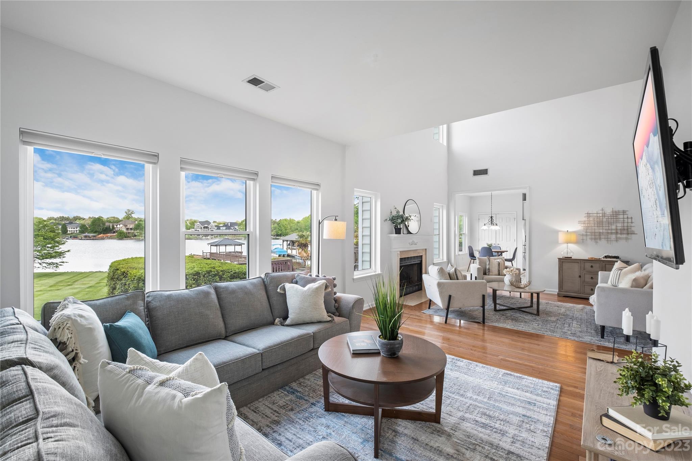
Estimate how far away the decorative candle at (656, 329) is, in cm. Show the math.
Edge pixels: (656, 315), (655, 340)
Real size ≈ 15.0 cm
Size in pixels = √((656 - 655)² + (340 - 315)²) = 25 px
Focal length ≈ 290 px
Depth = focal length · real size / size in pixels = 290 · 15.0 / 25 = 174.0 cm
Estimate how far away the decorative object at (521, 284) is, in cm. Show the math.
Edge pixels: (509, 281), (531, 283)
Real size ≈ 36.7 cm
Size in pixels = √((531 - 509)² + (283 - 281)²) = 22 px
Depth = focal length · real size / size in pixels = 290 · 36.7 / 22 = 483.8 cm
